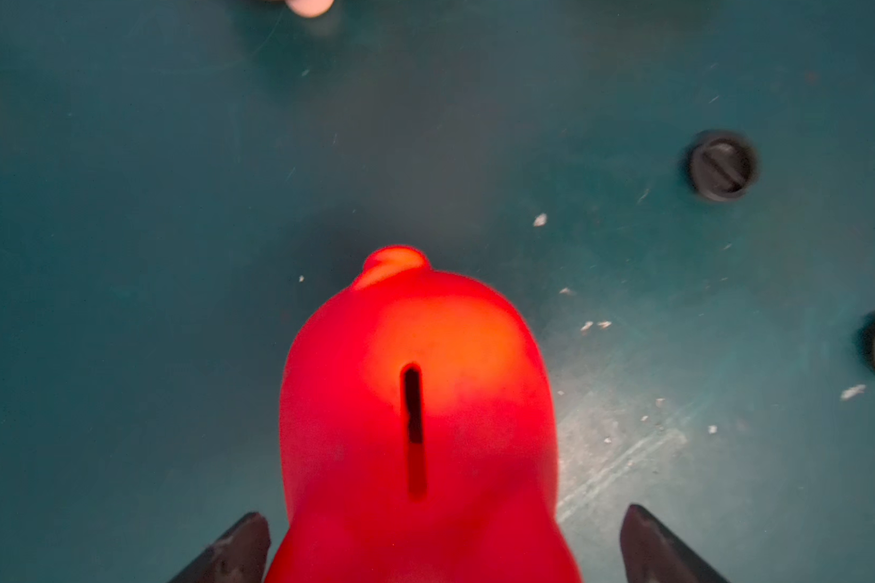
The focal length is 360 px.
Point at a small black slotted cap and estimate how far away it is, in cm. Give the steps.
Pixel: (721, 159)
Endpoints: (723, 130), (723, 201)
Apparent size = 201 − 130 = 71 px
Actual size ≈ 3.6 cm
Depth = focal length × actual size / apparent size = 360 × 3.6 / 71 = 18.3 cm
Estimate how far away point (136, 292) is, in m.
0.193
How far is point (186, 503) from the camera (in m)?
0.190
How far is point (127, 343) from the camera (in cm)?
19.2
